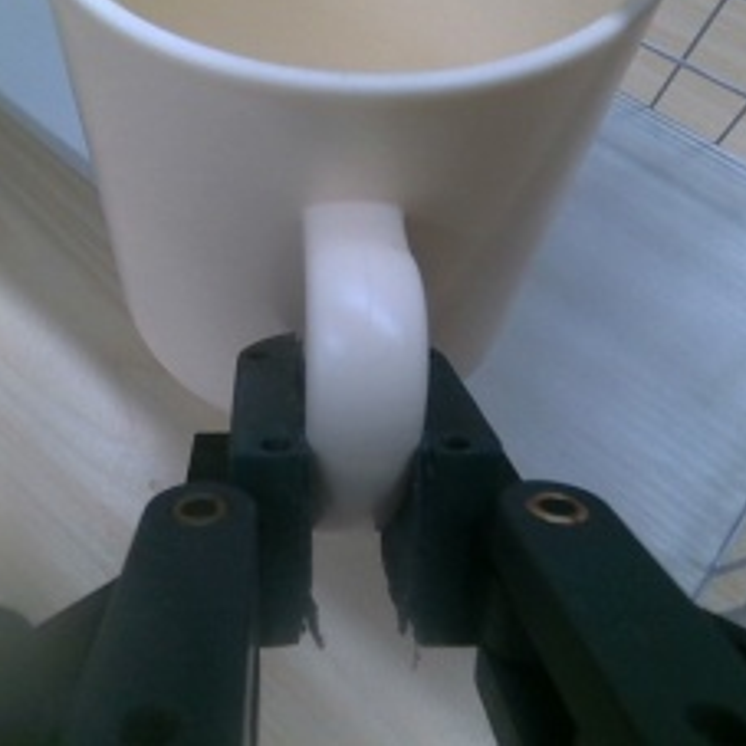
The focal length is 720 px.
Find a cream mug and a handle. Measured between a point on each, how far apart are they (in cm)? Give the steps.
Cream mug: pixel (343, 106), depth ≈ 7.1 cm
Handle: pixel (366, 303), depth ≈ 7.3 cm
Gap across the image ≈ 2.0 cm
Depth gap = 7.3 - 7.1 = 0.2 cm
Distance = sqrt(gap across the image^2 + depth gap^2) = sqrt(2.0^2 + 0.2^2) = 2.0 cm
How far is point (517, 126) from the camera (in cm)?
7.7
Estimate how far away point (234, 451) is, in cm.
7.7
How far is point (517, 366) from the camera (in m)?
0.196
